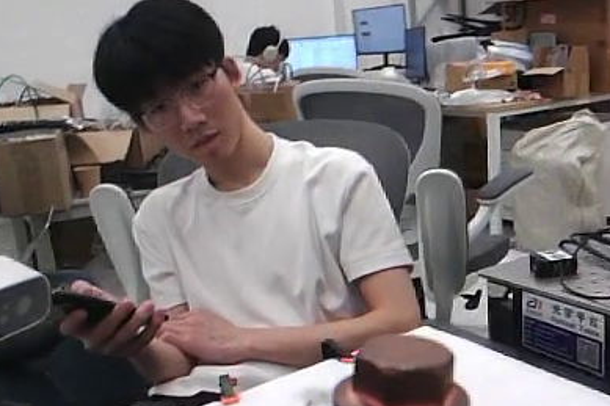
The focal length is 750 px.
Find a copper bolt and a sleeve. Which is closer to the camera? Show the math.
Copper bolt: at (399, 389), depth ≈ 10.2 cm
Sleeve: at (162, 279), depth ≈ 116.7 cm
Comparison: 10.2 < 116.7
Answer: copper bolt
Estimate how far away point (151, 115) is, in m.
0.968
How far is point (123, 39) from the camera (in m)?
0.932
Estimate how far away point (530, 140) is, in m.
3.627
